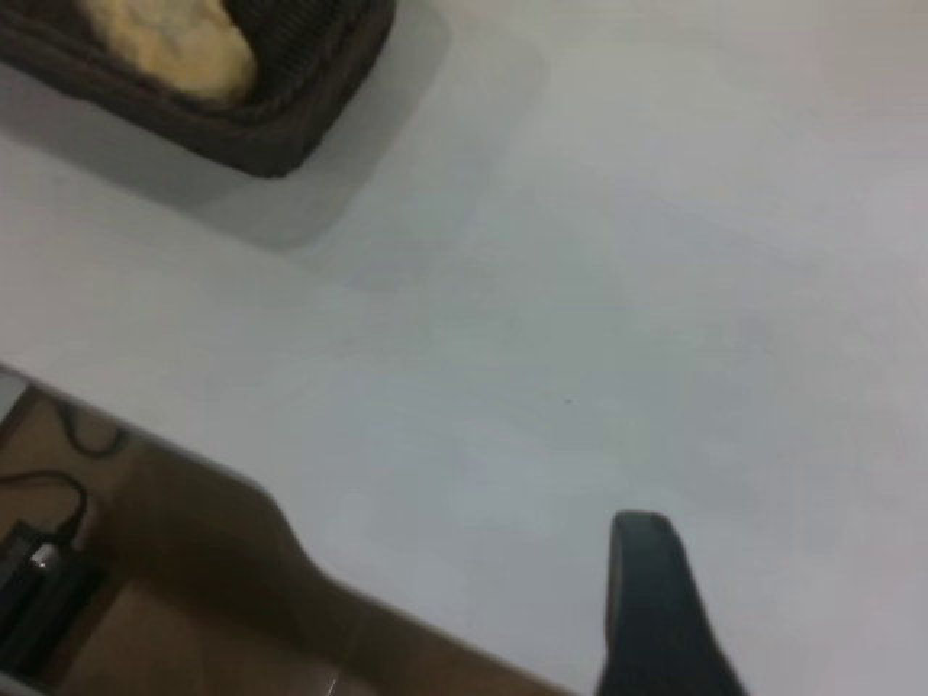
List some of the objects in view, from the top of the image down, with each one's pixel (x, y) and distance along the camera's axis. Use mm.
1. bread: [193, 48]; 458 mm
2. dark brown woven basket: [312, 55]; 404 mm
3. black power adapter: [45, 583]; 1176 mm

